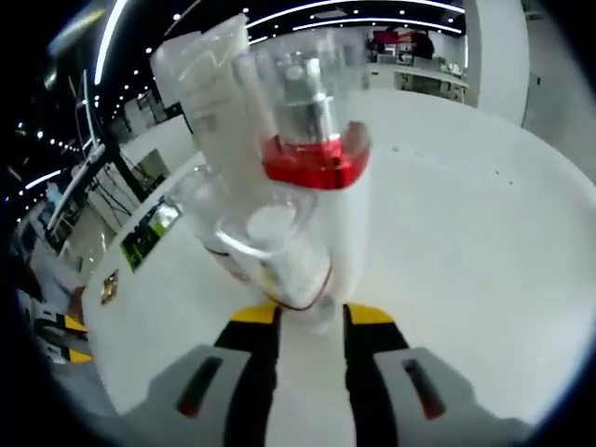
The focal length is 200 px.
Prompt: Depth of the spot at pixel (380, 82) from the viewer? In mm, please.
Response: Roughly 1613 mm.

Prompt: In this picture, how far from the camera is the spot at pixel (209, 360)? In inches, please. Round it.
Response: Roughly 2 in.

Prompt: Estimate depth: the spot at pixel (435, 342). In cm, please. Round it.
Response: Roughly 11 cm.

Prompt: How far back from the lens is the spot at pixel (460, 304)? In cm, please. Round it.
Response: Roughly 12 cm.

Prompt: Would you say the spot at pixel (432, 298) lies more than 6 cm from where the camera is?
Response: Yes.

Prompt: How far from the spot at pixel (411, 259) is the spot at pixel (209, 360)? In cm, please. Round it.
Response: Roughly 17 cm.

